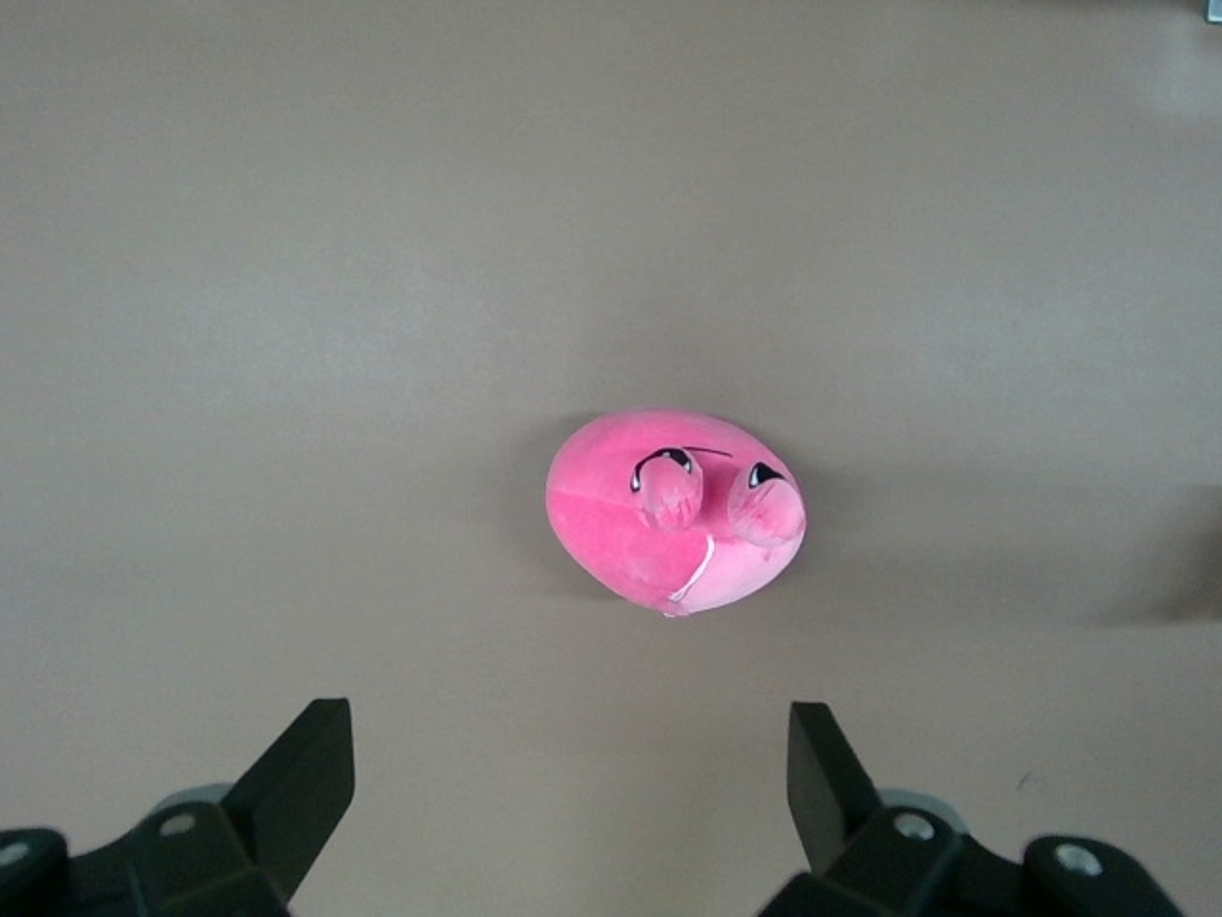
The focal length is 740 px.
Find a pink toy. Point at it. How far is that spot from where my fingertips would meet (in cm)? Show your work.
Where the fingertips would meet: at (570, 746), depth ~ 16.4 cm
Pink toy: at (673, 505), depth ~ 43.4 cm
Forward = object depth - fingertip depth = 43.4 - 16.4 = 27.0 cm
Right of the fingertips ~ 4.3 cm
Down from the fingertips ~ -4.0 cm
Total distance = sqrt(forward**2 + right**2 + down**2) = sqrt(27.0**2 + 4.3**2 + (-4.0)**2) = 27.6 cm
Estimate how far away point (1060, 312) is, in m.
0.605
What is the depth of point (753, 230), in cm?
59.4
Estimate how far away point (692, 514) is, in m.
0.444
